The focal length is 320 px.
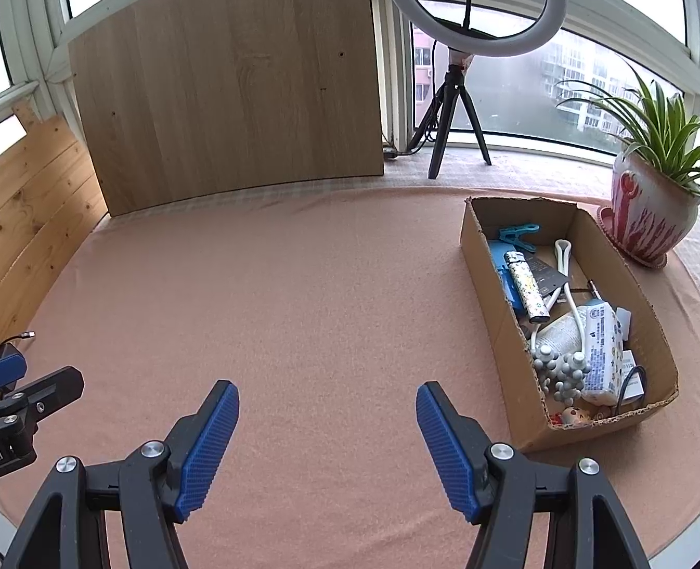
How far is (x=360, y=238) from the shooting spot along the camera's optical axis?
15.40 inches

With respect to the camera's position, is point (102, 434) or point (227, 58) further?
point (227, 58)

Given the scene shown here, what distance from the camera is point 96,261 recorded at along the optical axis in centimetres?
42.0

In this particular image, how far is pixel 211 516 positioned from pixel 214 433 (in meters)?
0.176

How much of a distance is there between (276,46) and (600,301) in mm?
535

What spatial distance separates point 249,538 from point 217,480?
0.054 m

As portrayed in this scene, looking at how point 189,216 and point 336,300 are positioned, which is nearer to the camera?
point 336,300

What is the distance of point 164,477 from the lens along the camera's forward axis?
2.37 inches

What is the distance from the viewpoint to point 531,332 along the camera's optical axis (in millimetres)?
257

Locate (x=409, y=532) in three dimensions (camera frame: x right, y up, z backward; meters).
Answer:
(0.045, -0.171, -0.172)

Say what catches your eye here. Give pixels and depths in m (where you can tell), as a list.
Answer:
- brown cardboard box (496,306): 0.256 m
- tripod (445,121): 0.449 m
- potted plant (650,212)
- wooden board (231,77): 0.400 m

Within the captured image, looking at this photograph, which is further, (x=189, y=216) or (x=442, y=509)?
(x=189, y=216)

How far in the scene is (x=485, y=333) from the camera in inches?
11.25

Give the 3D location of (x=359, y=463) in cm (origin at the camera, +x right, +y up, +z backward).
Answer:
(0.9, -13.2, -21.3)

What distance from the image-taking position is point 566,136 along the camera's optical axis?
1.881ft

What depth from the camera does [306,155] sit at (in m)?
0.485

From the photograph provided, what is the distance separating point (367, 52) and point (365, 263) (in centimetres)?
32.6

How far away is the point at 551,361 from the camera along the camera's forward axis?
18.5 cm
